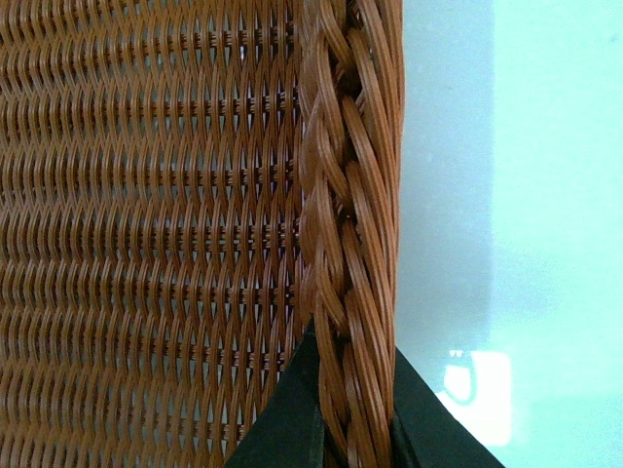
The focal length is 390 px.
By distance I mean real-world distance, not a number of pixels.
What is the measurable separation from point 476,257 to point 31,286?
174 mm

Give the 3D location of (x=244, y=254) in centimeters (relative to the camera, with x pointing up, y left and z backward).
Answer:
(-0.6, 2.3, -13.6)

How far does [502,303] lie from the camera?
0.14 metres

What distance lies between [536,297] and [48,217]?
0.620 feet

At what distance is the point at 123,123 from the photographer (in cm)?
14.9

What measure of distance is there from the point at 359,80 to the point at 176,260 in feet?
0.32

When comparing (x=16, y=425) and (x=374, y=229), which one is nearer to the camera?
(x=374, y=229)

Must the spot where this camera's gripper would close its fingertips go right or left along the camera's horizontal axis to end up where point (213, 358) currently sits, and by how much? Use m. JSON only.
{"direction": "left", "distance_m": 0.043}

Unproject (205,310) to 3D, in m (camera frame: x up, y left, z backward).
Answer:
(-0.026, 0.038, -0.138)

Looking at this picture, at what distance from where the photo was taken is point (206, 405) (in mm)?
137

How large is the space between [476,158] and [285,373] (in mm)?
105

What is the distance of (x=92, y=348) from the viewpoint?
0.15m

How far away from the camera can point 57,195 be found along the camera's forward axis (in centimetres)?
15.7

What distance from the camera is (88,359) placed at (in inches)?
5.85

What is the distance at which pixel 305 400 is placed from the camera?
66 millimetres

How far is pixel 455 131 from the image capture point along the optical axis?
13.8 centimetres

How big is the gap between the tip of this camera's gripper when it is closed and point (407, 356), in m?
0.05

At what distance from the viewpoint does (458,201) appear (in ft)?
0.45

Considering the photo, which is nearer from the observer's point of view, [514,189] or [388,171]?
[388,171]

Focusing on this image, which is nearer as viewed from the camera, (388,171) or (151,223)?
(388,171)

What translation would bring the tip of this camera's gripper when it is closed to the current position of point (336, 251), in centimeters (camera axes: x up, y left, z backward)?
(2.0, 0.3, 2.9)

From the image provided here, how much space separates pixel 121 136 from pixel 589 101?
0.17m

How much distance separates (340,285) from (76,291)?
0.424 feet

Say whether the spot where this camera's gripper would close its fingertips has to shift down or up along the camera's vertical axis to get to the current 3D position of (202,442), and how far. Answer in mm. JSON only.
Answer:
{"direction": "down", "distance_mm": 49}

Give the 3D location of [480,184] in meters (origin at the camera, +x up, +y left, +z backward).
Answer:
(0.019, -0.060, -0.137)
